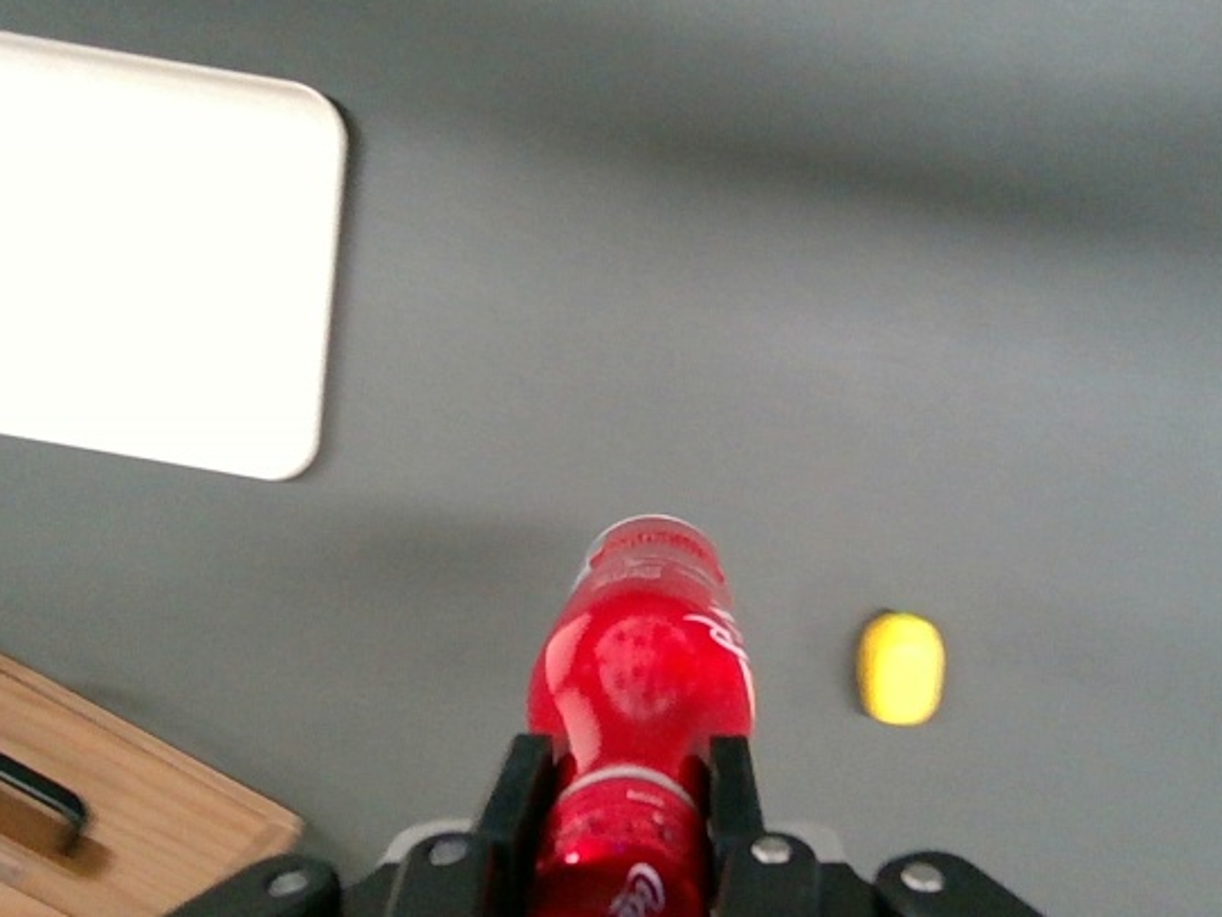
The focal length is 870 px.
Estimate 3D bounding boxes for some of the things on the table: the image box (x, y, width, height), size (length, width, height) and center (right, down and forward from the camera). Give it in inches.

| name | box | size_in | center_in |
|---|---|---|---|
| yellow cylindrical object | [858, 611, 88, 115] | [3.0, 2.4, 1.7] | [7.8, 5.7, 23.0] |

